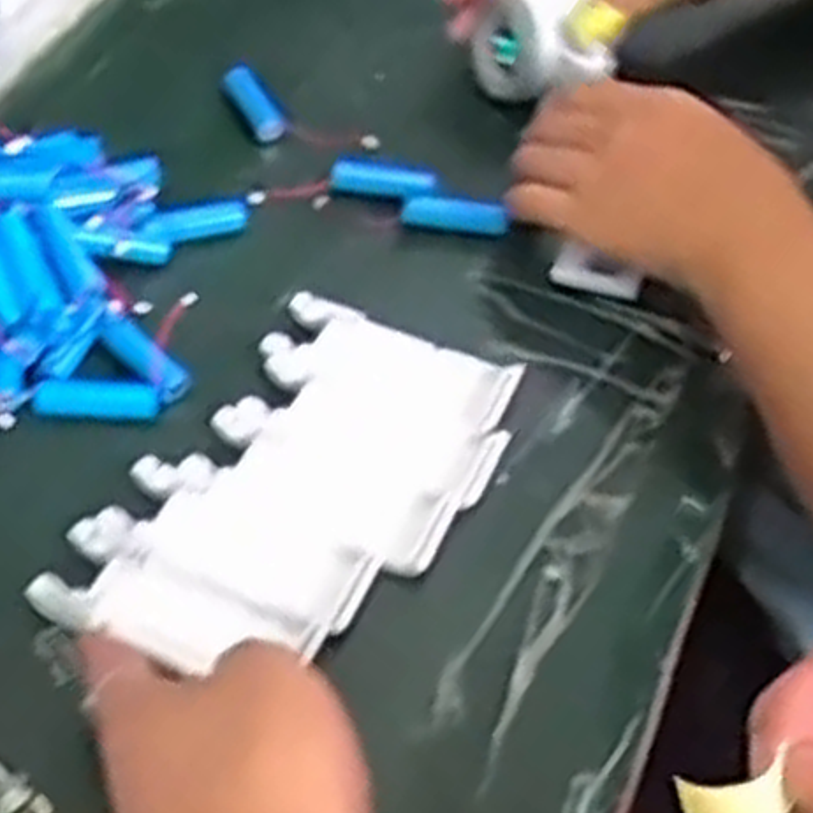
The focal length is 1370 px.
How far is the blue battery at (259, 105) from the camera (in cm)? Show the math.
Endpoints: (230, 68), (279, 143)
Physical span ≈ 4.6 cm
Apparent span = √((279 − 230)² + (143 − 68)²) = 90 px
Depth = focal length × physical span / apparent span = 1370 × 4.6 / 90 = 70.0 cm
